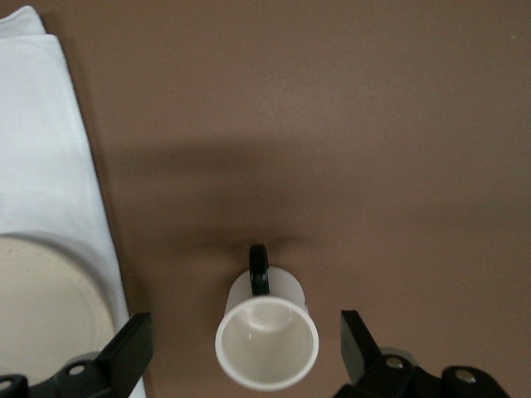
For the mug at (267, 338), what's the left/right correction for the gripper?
right 0.013 m
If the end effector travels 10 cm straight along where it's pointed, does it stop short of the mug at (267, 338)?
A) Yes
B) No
A)
